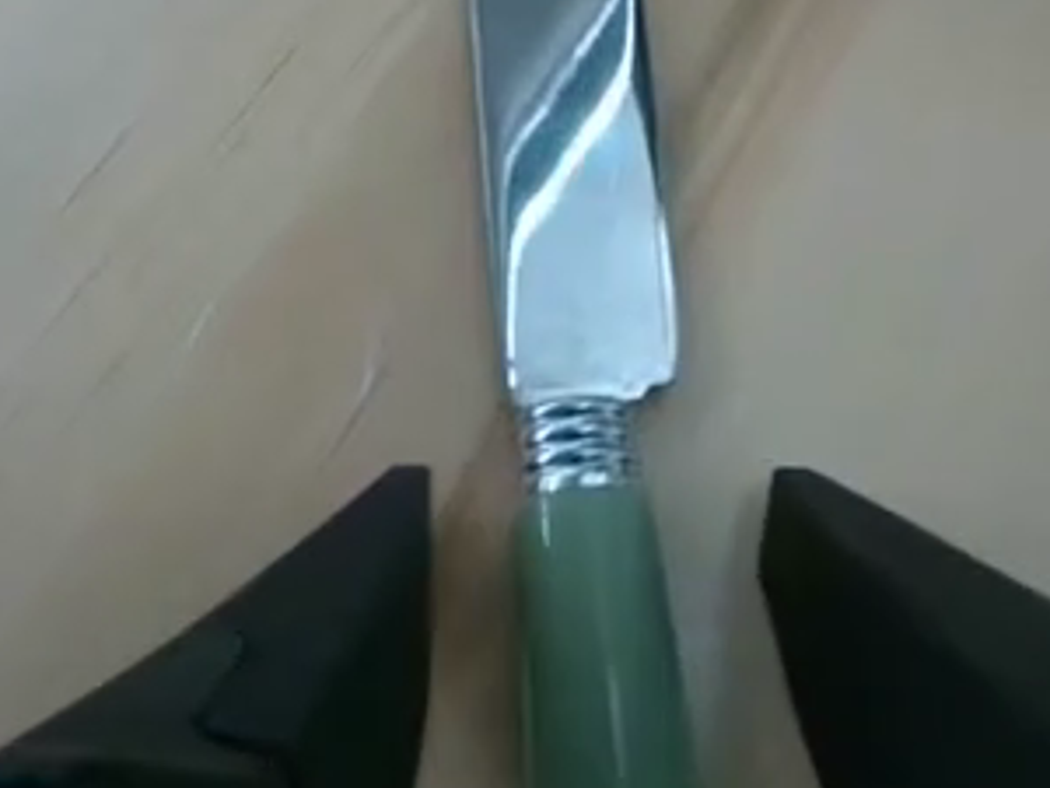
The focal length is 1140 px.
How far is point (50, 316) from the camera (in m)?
0.11
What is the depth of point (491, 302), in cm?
10.3
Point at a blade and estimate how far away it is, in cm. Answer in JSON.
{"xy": [568, 117], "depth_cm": 10.3}
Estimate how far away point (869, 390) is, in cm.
10.4
